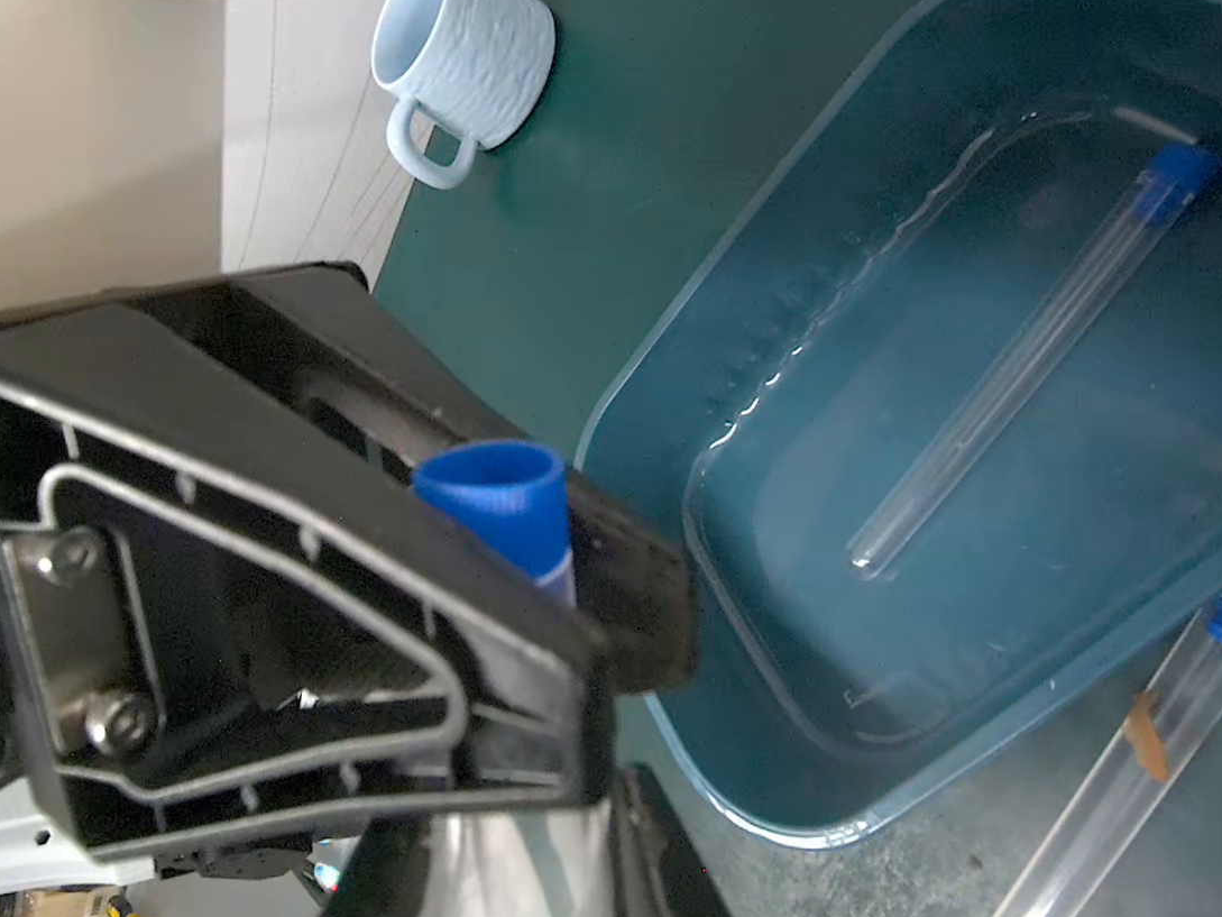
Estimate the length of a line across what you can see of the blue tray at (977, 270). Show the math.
True span ≈ 16.2 cm
Opposite edges: (842, 87), (1215, 592)
Span in pixels = √((1215 - 842)² + (592 - 87)²) = 628 px
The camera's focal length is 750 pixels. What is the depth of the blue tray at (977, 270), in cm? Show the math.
Distance = focal length · true span / span in pixels = 750 · 16.2 / 628 = 19.3 cm
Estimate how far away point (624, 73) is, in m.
0.446
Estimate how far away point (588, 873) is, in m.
0.082
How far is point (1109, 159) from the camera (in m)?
0.246
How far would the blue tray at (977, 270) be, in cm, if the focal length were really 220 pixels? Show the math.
Distance = focal length · true span / span in pixels = 220 · 16.2 / 628 = 5.7 cm
